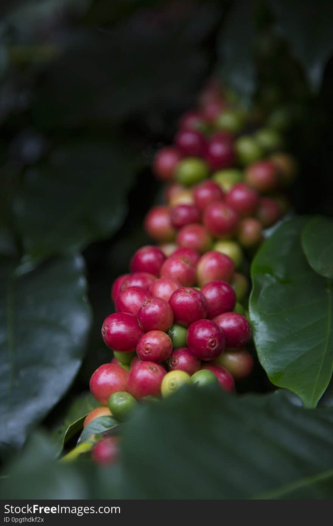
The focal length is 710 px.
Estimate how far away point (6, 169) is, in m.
0.400
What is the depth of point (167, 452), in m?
0.178
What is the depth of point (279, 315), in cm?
24.7
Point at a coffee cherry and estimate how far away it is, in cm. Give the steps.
Position in the image: (205, 340)
Opposite edges: (195, 321), (214, 358)
Size in the image = sqrt((214 - 195)^2 + (358 - 321)^2) = 42 px
True size: about 1.3 cm
Depth = focal length * true size / size in the image = 710 * 1.3 / 42 = 22.0 cm
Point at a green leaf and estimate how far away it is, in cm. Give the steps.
Position in the image: (73, 198)
Opposite edges: (24, 245), (125, 150)
Size in the image = sqrt((125 - 24)^2 + (245 - 150)^2) = 139 px
True size: about 6.7 cm
Depth = focal length * true size / size in the image = 710 * 6.7 / 139 = 34.2 cm
